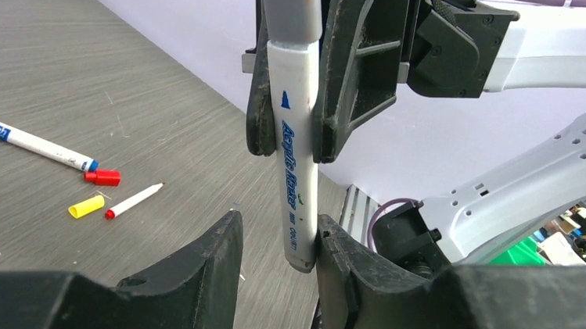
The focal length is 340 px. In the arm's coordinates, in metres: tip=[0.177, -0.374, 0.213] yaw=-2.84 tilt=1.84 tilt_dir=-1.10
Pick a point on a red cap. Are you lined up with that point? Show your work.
Red cap: at (104, 177)
Spot straight below the gripper: (277, 220)
Error right in the image: about -0.111 m
Error up in the image: about 0.182 m
Image right, in the arm's axes = (cos(yaw), sin(yaw)) = (cos(-2.84), sin(-2.84)) = (-0.955, -0.297)
Image up, in the arm's axes = (-sin(yaw), cos(yaw)) = (0.297, -0.955)
Move = error right * image right + error up * image up = -0.111 * (-0.955, -0.297) + 0.182 * (0.297, -0.955) = (0.160, -0.141) m
New position = tip + move = (0.177, -0.374) + (0.160, -0.141) = (0.337, -0.515) m
Distance to move = sqrt(0.160^2 + (-0.141)^2) = 0.213 m
Lined up (within 0.02 m)? 0.213 >= 0.02, so no
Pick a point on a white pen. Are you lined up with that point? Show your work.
White pen: at (120, 209)
Spot straight below the gripper: (277, 220)
Error right in the image: about -0.081 m
Error up in the image: about 0.155 m
Image right, in the arm's axes = (cos(yaw), sin(yaw)) = (cos(-2.84), sin(-2.84)) = (-0.955, -0.297)
Image up, in the arm's axes = (-sin(yaw), cos(yaw)) = (0.297, -0.955)
Move = error right * image right + error up * image up = -0.081 * (-0.955, -0.297) + 0.155 * (0.297, -0.955) = (0.123, -0.124) m
New position = tip + move = (0.177, -0.374) + (0.123, -0.124) = (0.300, -0.498) m
Distance to move = sqrt(0.123^2 + (-0.124)^2) = 0.175 m
Lined up (within 0.02 m)? 0.175 >= 0.02, so no
